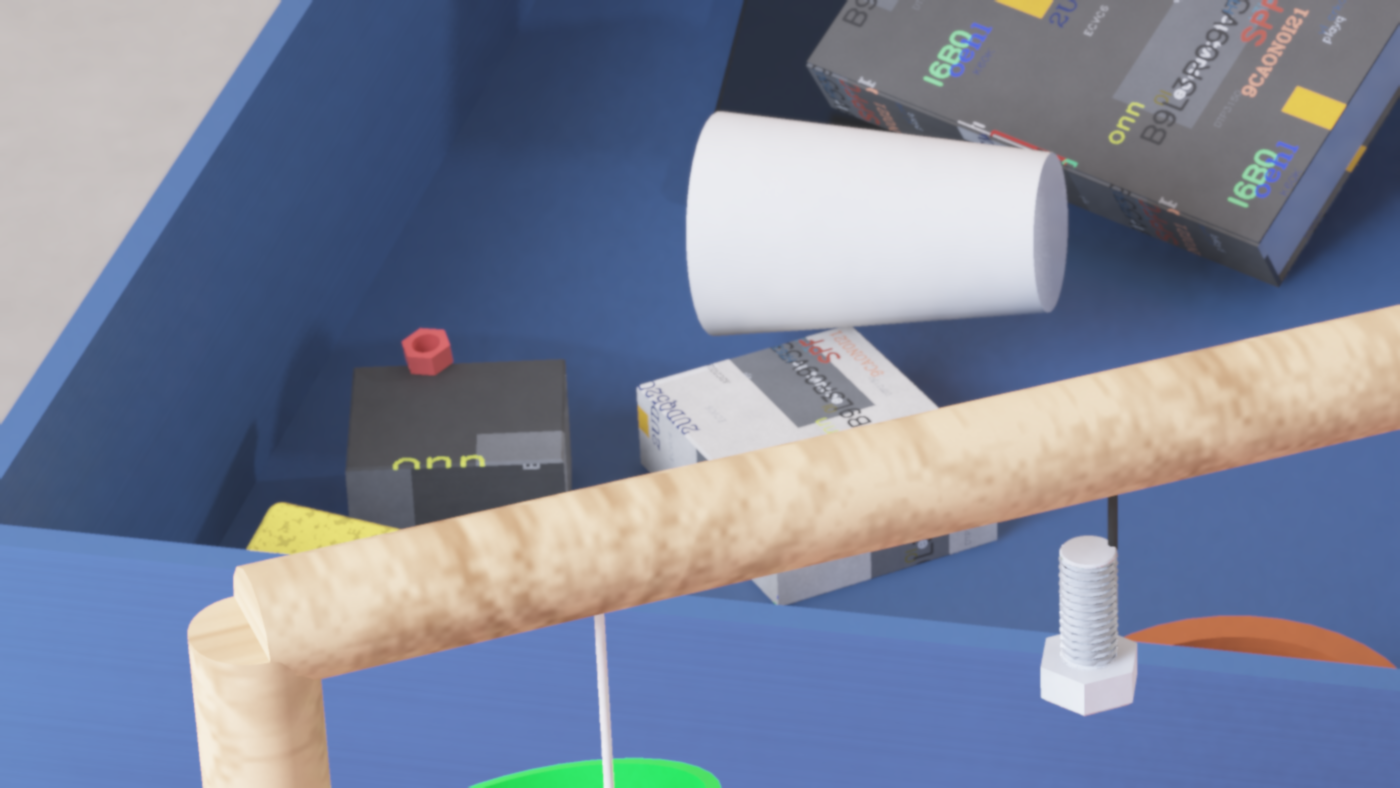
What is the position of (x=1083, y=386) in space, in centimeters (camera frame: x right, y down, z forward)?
(7.7, -0.2, 115.8)

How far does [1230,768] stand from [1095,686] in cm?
24.9

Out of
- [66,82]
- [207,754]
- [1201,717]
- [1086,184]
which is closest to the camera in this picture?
[207,754]

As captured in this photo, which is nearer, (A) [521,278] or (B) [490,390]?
(B) [490,390]

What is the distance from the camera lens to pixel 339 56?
5.801 feet

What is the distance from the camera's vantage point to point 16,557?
1.48 m

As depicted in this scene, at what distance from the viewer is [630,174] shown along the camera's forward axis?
187.8 cm

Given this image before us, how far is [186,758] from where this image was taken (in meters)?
1.50

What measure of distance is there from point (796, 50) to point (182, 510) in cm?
35.6

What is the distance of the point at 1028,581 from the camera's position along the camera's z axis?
1663 millimetres

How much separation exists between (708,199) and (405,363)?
0.13 m

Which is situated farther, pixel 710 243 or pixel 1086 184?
pixel 1086 184

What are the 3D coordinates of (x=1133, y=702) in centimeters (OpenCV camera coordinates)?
(10.6, 7.6, 142.2)

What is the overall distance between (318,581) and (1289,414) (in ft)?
0.66

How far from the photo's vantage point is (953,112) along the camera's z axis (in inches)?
72.51

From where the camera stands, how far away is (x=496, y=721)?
1473mm

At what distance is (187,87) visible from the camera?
381.1cm

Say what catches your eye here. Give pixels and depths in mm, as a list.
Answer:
- bolt (1088,634): 1182 mm
- nut (427,351): 1710 mm
